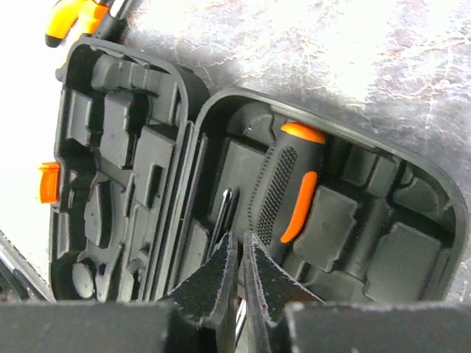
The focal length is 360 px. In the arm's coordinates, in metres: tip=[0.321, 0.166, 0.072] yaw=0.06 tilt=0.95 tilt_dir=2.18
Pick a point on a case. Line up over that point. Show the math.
Case: at (162, 143)
Spot straight below the gripper: (281, 226)
Offset right in the image ≈ -0.092 m
Offset up in the image ≈ 0.043 m
Image right, in the arm's axes = (cos(yaw), sin(yaw)) = (cos(0.06), sin(0.06)) = (0.998, 0.060)
Image up, in the arm's axes = (-sin(yaw), cos(yaw)) = (-0.060, 0.998)
Move = offset right · image right + offset up · image up = -0.092 · (0.998, 0.060) + 0.043 · (-0.060, 0.998) = (-0.094, 0.037) m
Target = tip + move = (0.321, 0.166) + (-0.094, 0.037) = (0.227, 0.203) m
Length of the move = √((-0.094)² + 0.037²) = 0.101 m
Lined up already (within 0.02 m)? 0.101 ≥ 0.02, so no
